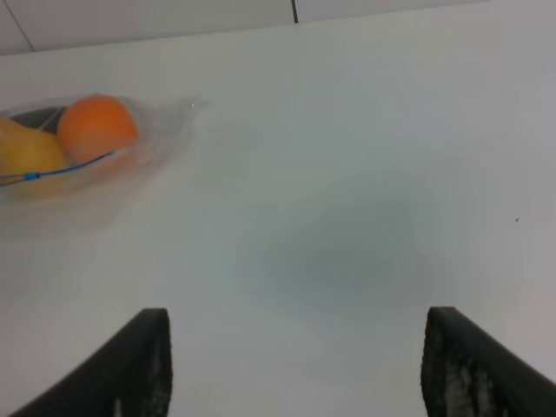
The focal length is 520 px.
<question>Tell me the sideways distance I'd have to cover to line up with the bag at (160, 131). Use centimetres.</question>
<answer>Something like 11.7 centimetres left.</answer>
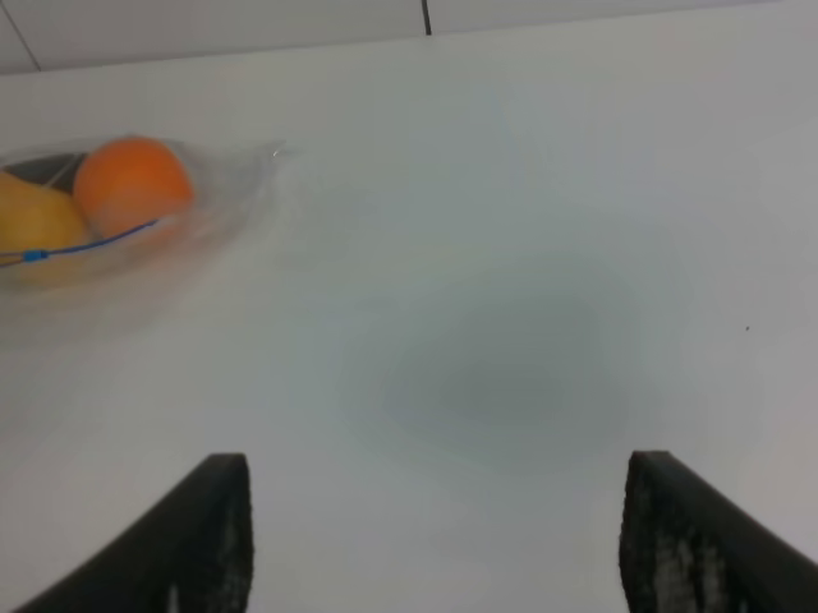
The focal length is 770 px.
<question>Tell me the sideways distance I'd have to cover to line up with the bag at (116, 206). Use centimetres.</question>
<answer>Something like 18.5 centimetres left.</answer>
